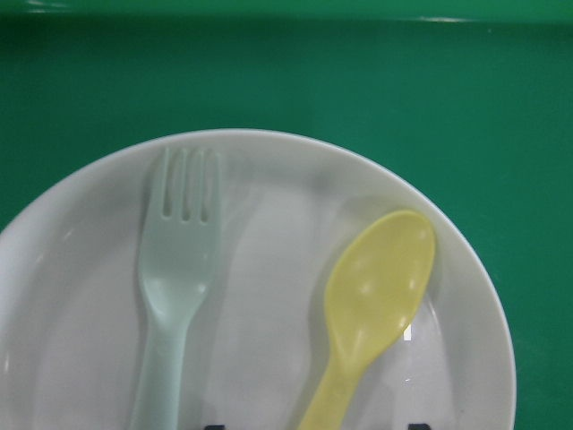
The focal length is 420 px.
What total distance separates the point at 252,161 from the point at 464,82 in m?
0.084

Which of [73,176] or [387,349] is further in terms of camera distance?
[387,349]

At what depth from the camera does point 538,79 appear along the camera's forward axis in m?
0.154

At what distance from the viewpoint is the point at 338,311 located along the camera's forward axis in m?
0.143

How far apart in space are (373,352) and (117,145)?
0.114m

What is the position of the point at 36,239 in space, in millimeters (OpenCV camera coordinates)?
(-77, 7, 128)

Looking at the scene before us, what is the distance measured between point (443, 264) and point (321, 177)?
51mm

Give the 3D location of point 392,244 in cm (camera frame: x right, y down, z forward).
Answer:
(3.6, 0.9, 14.1)

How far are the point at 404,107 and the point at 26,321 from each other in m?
0.149

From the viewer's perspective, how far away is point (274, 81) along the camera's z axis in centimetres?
14.6

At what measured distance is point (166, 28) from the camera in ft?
0.461

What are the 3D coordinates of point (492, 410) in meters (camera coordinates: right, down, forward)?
(0.073, 0.069, 0.147)

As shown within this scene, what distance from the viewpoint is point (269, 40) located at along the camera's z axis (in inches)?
5.69

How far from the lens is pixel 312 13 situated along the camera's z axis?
14.3 cm

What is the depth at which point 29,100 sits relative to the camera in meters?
0.139

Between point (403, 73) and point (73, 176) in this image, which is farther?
point (403, 73)

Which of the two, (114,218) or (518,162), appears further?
(518,162)

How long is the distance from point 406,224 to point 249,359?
0.073m

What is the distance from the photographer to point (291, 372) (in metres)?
0.151

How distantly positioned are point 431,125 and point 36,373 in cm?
16.2

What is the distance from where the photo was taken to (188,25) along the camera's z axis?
0.463ft
